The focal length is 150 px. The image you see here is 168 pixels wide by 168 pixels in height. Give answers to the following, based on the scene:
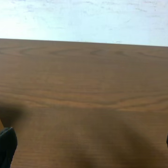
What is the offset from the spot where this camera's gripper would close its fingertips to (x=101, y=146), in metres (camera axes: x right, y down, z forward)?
(0.026, 0.068, 0.150)

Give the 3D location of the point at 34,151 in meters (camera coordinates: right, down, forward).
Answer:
(-0.077, 0.106, 0.237)

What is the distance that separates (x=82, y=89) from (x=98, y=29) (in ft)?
0.935

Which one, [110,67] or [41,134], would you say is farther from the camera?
[110,67]

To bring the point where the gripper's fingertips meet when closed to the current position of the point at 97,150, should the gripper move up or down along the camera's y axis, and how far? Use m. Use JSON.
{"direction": "down", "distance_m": 0.071}

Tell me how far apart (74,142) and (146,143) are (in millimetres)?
121

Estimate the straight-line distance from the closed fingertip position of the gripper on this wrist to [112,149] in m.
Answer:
0.169

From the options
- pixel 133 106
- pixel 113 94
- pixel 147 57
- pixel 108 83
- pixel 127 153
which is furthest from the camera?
pixel 147 57

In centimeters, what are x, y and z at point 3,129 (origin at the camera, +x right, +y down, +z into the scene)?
(-13.2, 7.4, 25.1)

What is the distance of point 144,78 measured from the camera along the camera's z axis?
1.309 feet

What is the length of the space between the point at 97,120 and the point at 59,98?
100 millimetres

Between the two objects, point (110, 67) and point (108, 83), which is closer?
point (108, 83)

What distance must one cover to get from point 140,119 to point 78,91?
0.481 feet

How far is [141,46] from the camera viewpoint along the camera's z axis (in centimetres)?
56.7

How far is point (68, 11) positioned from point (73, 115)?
1.226ft

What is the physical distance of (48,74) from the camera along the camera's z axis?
0.408 m

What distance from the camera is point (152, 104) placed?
0.325 meters

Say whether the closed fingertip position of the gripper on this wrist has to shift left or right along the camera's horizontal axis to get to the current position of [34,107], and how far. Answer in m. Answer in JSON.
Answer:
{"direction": "left", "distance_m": 0.104}

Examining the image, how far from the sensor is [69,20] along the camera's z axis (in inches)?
20.81

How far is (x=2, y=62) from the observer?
1.474 ft

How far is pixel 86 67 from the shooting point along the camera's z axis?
1.449 ft

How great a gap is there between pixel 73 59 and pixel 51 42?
0.160m

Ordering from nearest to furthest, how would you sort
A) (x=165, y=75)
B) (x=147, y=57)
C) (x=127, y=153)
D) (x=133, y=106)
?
1. (x=127, y=153)
2. (x=133, y=106)
3. (x=165, y=75)
4. (x=147, y=57)

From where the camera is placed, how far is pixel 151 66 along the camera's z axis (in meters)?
0.454

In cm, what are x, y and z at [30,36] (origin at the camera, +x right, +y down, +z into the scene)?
(-20.3, -18.1, 57.5)

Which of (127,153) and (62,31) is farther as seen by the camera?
(62,31)

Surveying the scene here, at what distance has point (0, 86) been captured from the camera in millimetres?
362
